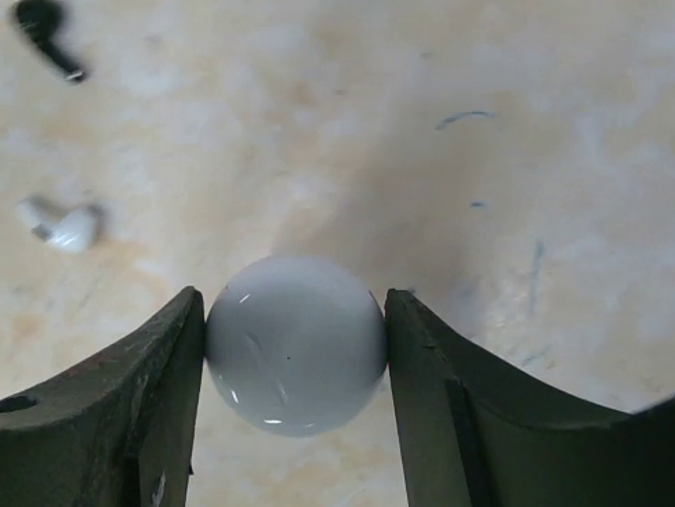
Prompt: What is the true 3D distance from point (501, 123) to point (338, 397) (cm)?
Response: 9.7

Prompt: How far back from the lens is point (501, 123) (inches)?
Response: 6.6

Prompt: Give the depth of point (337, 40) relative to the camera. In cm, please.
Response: 17.1

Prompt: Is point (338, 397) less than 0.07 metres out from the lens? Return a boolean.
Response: False

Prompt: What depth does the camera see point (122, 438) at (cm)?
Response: 7.1

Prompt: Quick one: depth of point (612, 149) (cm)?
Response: 16.3

